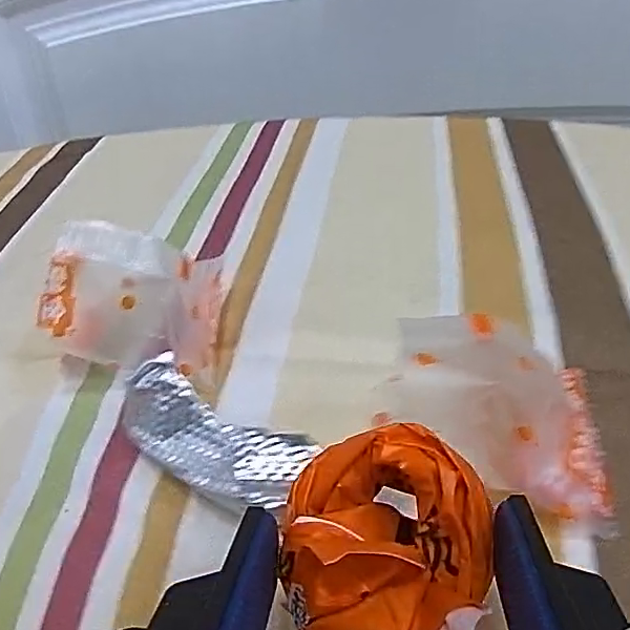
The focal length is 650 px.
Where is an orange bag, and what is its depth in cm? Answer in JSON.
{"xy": [383, 588], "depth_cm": 10.4}
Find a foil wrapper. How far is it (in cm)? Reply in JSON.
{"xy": [237, 465], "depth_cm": 16.3}
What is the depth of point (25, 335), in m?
0.229
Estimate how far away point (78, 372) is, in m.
0.211
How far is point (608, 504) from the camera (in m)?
0.162
